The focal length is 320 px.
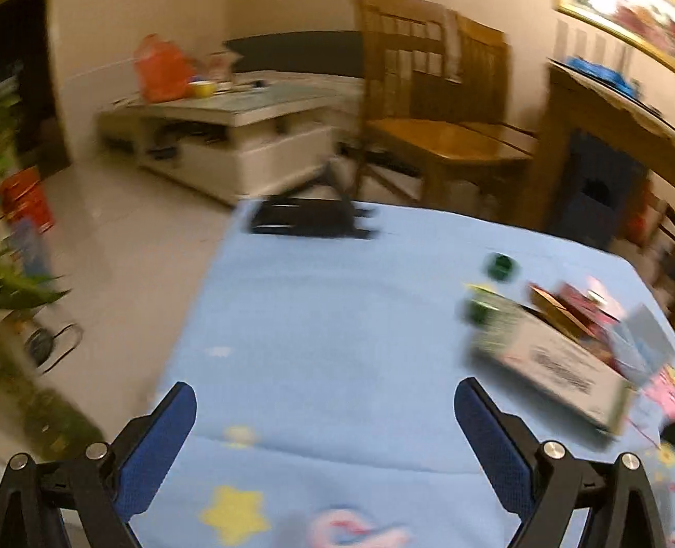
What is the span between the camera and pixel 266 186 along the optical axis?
125.7 cm

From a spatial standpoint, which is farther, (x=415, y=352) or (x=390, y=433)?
(x=415, y=352)

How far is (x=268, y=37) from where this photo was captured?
2.337m

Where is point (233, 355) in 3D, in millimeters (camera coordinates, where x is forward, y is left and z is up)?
(228, 79, -62)

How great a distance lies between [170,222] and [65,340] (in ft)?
2.214

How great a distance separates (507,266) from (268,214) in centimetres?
28.1

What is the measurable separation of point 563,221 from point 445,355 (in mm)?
1444

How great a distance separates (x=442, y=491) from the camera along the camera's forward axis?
0.156 m

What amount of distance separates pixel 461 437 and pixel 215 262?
27.6 cm

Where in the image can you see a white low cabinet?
[228,129]

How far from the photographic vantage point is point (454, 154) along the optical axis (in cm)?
72.9

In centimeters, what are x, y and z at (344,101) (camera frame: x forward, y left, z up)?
(158.5, -4.7, 95.8)

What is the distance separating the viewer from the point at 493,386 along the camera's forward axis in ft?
0.708

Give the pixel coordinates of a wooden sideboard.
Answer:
(633, 134)

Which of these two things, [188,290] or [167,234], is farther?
[167,234]

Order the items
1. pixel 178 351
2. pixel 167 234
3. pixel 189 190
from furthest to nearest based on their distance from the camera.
1. pixel 189 190
2. pixel 167 234
3. pixel 178 351

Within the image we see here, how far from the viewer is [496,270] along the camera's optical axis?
1.041ft

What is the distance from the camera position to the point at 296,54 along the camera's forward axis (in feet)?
7.342

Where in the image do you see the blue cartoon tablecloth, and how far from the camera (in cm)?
(322,331), 25.2 cm

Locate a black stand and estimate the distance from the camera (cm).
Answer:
(311,217), 36.0 cm

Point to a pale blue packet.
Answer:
[644,337]

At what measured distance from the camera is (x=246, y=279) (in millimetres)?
294
